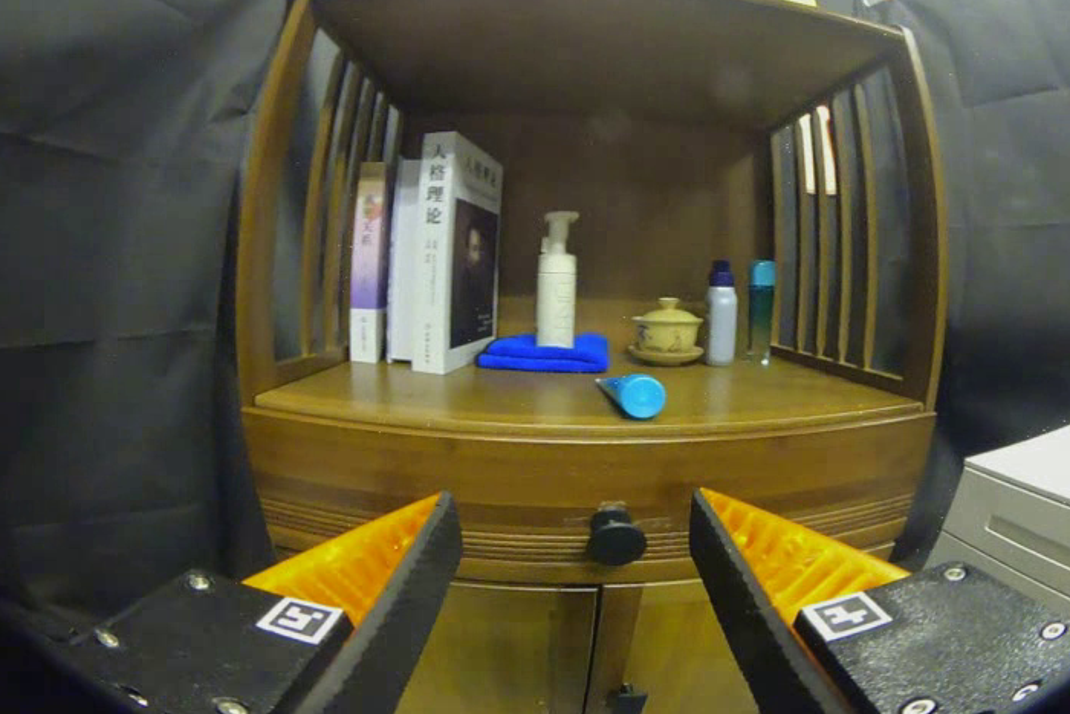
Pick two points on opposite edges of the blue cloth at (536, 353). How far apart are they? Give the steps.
Actual size ≈ 13.8 cm
Edges: (482, 353), (609, 353)
Size in the image = 609 - 482 = 127 px
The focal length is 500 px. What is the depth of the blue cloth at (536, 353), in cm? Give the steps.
Depth = focal length * actual size / size in the image = 500 * 13.8 / 127 = 54.3 cm
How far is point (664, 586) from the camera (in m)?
0.327
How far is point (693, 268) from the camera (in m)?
0.700
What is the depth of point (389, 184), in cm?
52.4
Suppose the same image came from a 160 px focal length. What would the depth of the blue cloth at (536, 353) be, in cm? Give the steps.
Depth = focal length * actual size / size in the image = 160 * 13.8 / 127 = 17.4 cm
